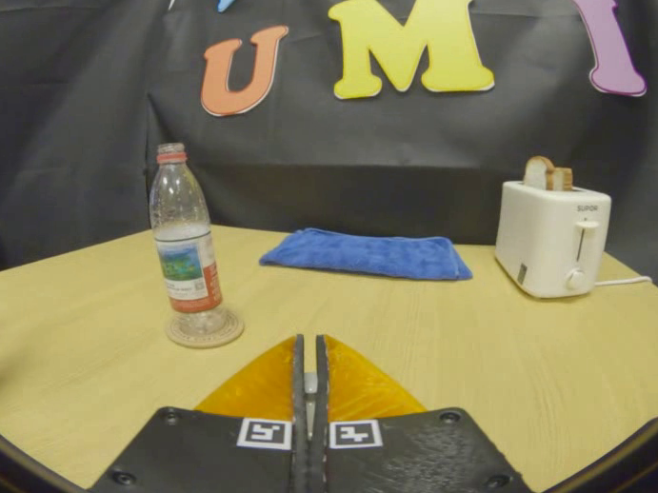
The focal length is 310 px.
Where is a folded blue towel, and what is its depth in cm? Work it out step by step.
Position in the image: (367, 254)
Opposite edges: (272, 248), (463, 261)
Size in pixels = sqrt((463 - 272)^2 + (261 - 248)^2) = 191 px
Actual size ≈ 35.5 cm
Distance from the camera = focal length * actual size / size in pixels = 310 * 35.5 / 191 = 57.6 cm
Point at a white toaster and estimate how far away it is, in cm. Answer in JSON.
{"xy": [551, 238], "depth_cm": 31.9}
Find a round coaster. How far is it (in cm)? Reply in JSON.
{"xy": [205, 329], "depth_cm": 31.3}
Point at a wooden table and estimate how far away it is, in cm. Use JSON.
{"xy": [465, 350], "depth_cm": 26.8}
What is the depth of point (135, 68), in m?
1.00
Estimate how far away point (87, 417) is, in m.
0.15
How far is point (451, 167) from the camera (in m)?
0.59
